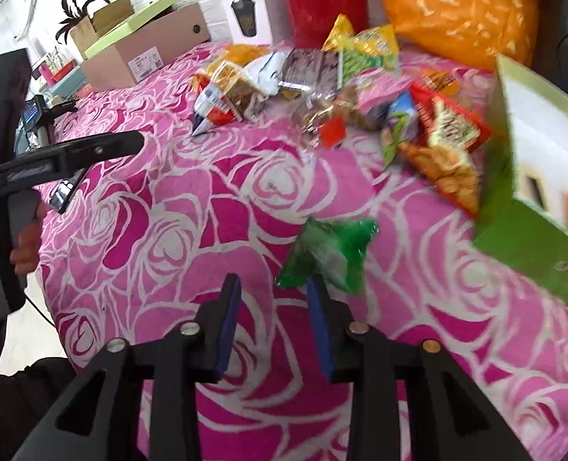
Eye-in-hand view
Euclidean distance point (x=87, y=338) to point (x=81, y=285) (centimeters) = 5.7
Euclidean distance point (x=228, y=42) to point (x=256, y=337) (centimeters) = 55.4
Euclidean distance point (x=426, y=125) to point (x=198, y=187) (centimeters) = 20.3
point (x=87, y=338) or point (x=228, y=42) in front = point (x=87, y=338)
viewer distance to point (x=426, y=125) (centimeters) = 16.5
less depth (point (x=156, y=113) vs point (x=81, y=285)) = point (x=81, y=285)
closest between point (x=198, y=187) and point (x=256, y=337) = point (x=256, y=337)
